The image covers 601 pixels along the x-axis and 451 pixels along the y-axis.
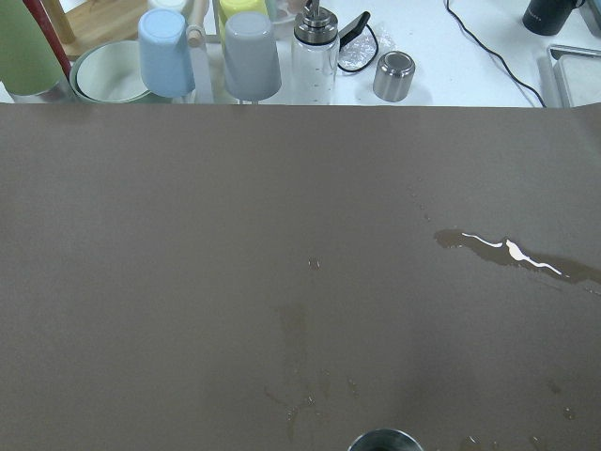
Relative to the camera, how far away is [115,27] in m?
0.732

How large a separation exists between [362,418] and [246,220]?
0.684 ft

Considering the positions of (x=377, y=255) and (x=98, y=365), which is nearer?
(x=98, y=365)

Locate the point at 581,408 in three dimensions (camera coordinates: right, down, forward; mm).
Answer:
(227, 146, 351)

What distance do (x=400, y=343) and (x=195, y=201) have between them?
0.784ft

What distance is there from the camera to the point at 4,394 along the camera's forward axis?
338 mm

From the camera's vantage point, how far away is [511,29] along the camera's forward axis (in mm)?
792

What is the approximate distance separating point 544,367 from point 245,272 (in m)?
0.270

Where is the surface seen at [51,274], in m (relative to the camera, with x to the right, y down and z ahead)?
(-0.225, 0.042, 0.394)

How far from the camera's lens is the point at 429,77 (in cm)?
71.5

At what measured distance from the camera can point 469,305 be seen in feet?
1.295

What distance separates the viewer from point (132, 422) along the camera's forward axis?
332 millimetres

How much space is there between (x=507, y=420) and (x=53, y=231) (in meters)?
0.432

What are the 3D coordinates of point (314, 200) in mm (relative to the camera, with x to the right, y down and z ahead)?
(14, -28, 449)

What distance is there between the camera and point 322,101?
1.912 feet

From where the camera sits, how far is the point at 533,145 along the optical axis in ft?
1.647

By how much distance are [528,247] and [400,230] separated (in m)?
0.126

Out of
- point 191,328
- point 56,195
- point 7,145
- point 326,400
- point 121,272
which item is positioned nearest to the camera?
point 326,400

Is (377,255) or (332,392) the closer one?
(332,392)

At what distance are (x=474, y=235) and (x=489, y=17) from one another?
0.575 metres

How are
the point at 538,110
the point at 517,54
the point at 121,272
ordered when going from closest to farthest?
the point at 121,272 → the point at 538,110 → the point at 517,54

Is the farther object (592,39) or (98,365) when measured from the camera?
(592,39)

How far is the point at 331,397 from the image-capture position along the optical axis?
34.8 centimetres
